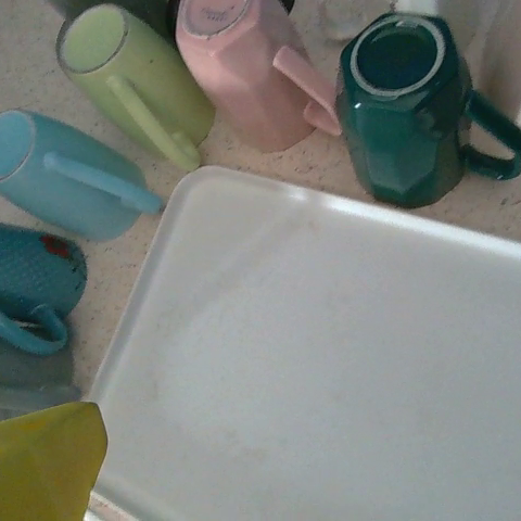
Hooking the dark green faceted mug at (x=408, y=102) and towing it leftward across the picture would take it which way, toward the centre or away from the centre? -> Toward the centre
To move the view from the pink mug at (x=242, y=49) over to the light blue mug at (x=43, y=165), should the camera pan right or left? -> Left
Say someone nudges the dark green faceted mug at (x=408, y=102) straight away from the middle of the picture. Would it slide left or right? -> Right
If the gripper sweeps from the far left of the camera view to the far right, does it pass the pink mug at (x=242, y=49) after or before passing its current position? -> Before
